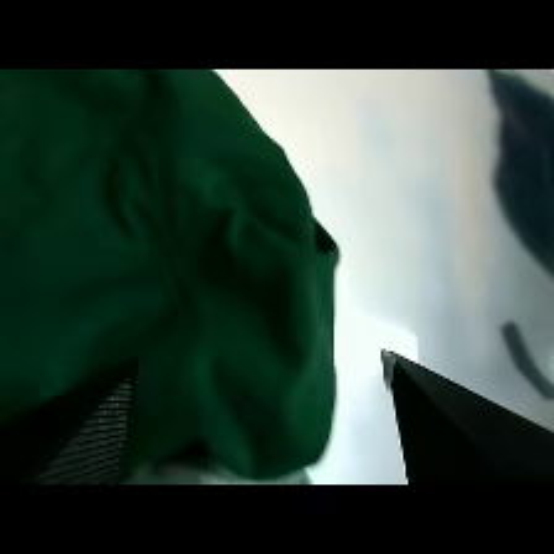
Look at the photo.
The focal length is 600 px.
(1) please estimate depth for the spot at 485,241
No need to be exact. Tell me briefly.
Solution: 383 millimeters, roughly.
(2) What's the range from the camera to the spot at 411,179? No need to be exact. Tell me briefly.
Solution: Around 372 millimeters.
(3) What distance is the spot at 327,228 from the camera at? No need to be exact. Tell me briefly.
Solution: Around 342 millimeters.
(4) Is the spot at 478,273 at less than 500 millimeters from the camera? True or false?
Solution: True
